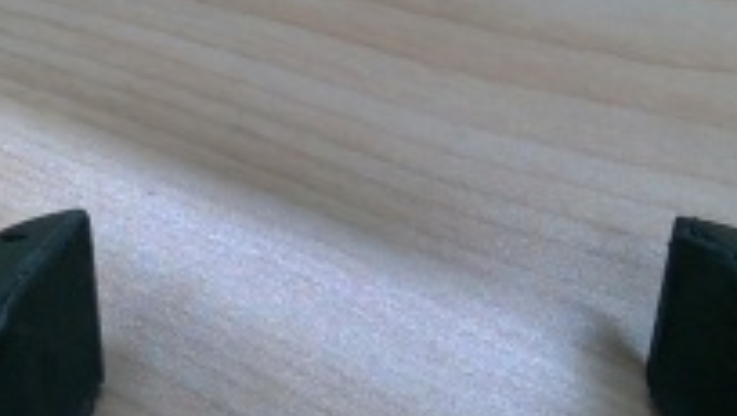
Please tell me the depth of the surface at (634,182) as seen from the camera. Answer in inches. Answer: 4.8
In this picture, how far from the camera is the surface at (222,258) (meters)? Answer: 0.111
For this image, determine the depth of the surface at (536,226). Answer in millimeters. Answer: 117
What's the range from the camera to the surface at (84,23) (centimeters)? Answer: 13.1
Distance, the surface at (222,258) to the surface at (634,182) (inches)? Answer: 2.5
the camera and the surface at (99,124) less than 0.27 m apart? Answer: yep
